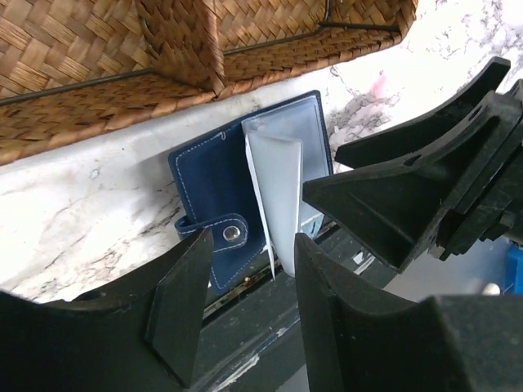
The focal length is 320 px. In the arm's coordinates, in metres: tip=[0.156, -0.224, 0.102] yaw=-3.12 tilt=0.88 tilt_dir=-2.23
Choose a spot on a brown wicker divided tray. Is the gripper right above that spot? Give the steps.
Brown wicker divided tray: at (91, 69)
Spot straight below the gripper: (194, 213)
Offset right in the picture ≈ -0.043 m
Offset up in the picture ≈ 0.082 m
Picture right, in the arm's axes = (cos(yaw), sin(yaw)) = (cos(-3.12), sin(-3.12)) = (-1.000, -0.022)
Picture up, in the arm's axes = (-sin(yaw), cos(yaw)) = (0.022, -1.000)
Move = offset right × picture right + offset up × picture up = -0.043 × (-1.000, -0.022) + 0.082 × (0.022, -1.000) = (0.045, -0.081) m
Goal = tip + move = (0.156, -0.224) + (0.045, -0.081) = (0.201, -0.305) m
Distance to move = √(0.045² + (-0.081)²) = 0.093 m
Lined up (within 0.02 m)? 0.093 ≥ 0.02, so no
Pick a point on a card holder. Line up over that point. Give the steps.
Card holder: at (209, 167)
Spot straight below the gripper: (194, 213)
Offset right in the picture ≈ 0.015 m
Offset up in the picture ≈ 0.026 m
Picture right, in the arm's axes = (cos(yaw), sin(yaw)) = (cos(-3.12), sin(-3.12)) = (-1.000, -0.022)
Picture up, in the arm's axes = (-sin(yaw), cos(yaw)) = (0.022, -1.000)
Move = offset right × picture right + offset up × picture up = 0.015 × (-1.000, -0.022) + 0.026 × (0.022, -1.000) = (-0.014, -0.026) m
Goal = tip + move = (0.156, -0.224) + (-0.014, -0.026) = (0.142, -0.250) m
Distance to move = √((-0.014)² + (-0.026)²) = 0.030 m
Lined up already (within 0.02 m)? 0.030 ≥ 0.02, so no
